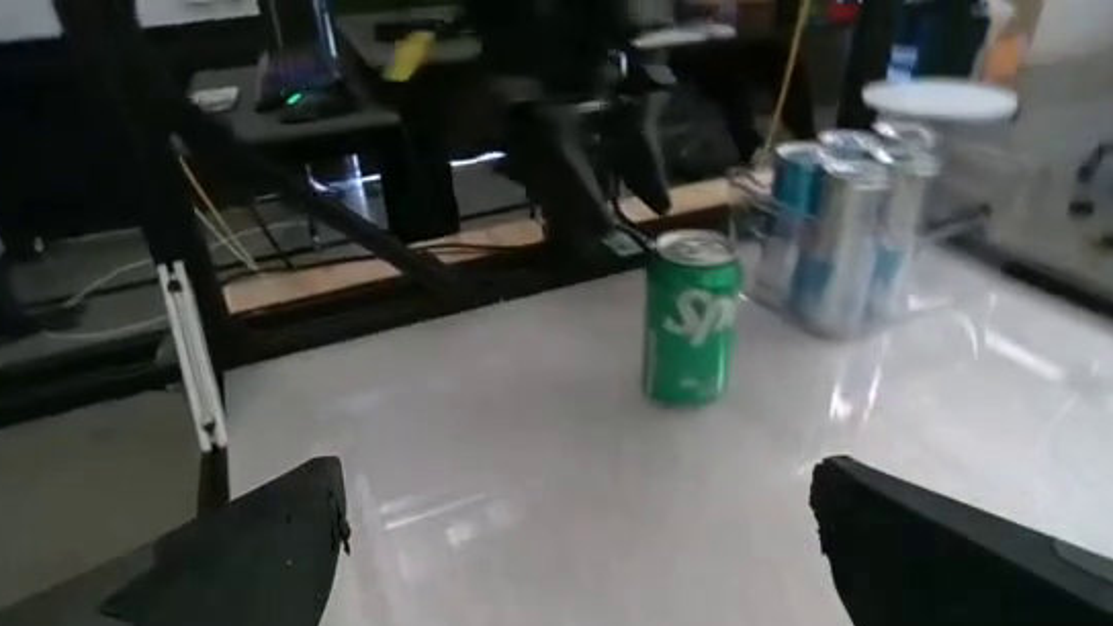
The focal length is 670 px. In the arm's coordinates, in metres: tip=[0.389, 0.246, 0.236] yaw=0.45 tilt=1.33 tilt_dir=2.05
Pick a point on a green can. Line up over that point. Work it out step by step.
Green can: pixel (688, 314)
Where the gripper would land: below the image
Offset right in the image ≈ 0.084 m
Offset up in the image ≈ 0.316 m
Image right, in the arm's axes = (cos(yaw), sin(yaw)) = (cos(0.45), sin(0.45)) = (0.900, 0.435)
Image up, in the arm's axes = (-sin(yaw), cos(yaw)) = (-0.435, 0.900)
Move = offset right × image right + offset up × image up = 0.084 × (0.900, 0.435) + 0.316 × (-0.435, 0.900) = (-0.062, 0.321) m
Goal = tip + move = (0.389, 0.246) + (-0.062, 0.321) = (0.327, 0.567) m
Length of the move = √((-0.062)² + 0.321²) = 0.327 m
Already lined up (within 0.02 m)? 0.327 ≥ 0.02, so no
